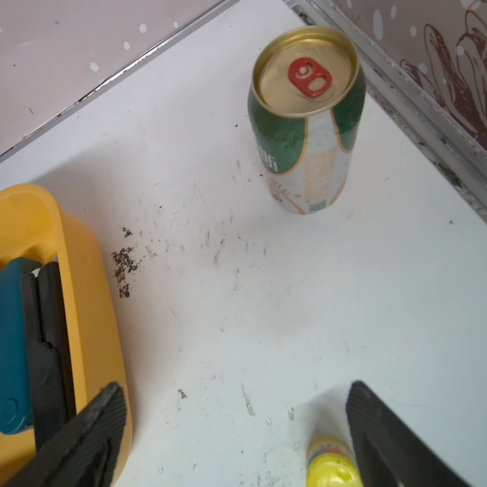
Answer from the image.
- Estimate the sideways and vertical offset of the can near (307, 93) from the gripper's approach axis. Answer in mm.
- right: 34mm, up: 88mm
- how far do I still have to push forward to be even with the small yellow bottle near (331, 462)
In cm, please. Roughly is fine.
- 3cm
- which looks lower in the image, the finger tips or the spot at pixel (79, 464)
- the spot at pixel (79, 464)
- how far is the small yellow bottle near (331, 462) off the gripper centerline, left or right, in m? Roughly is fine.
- right: 0.05m
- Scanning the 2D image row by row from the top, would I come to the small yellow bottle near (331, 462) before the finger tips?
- no
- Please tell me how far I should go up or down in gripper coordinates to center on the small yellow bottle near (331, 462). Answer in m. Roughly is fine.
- down: 0.09m
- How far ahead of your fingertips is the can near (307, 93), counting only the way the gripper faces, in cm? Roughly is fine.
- 9cm
